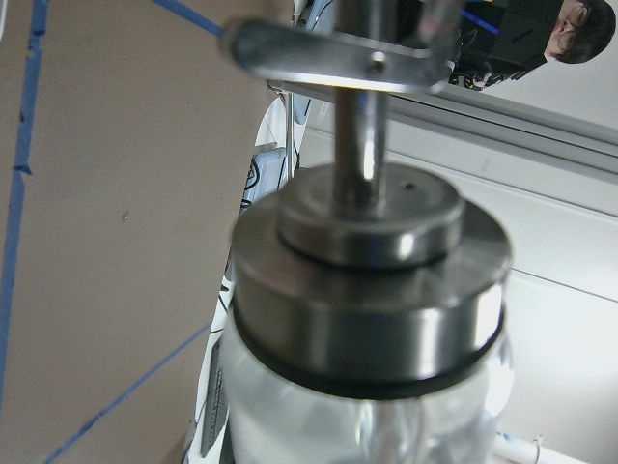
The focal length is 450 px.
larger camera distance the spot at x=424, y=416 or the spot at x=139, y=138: the spot at x=139, y=138
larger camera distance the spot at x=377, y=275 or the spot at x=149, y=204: the spot at x=149, y=204
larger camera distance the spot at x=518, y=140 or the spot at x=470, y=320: the spot at x=518, y=140
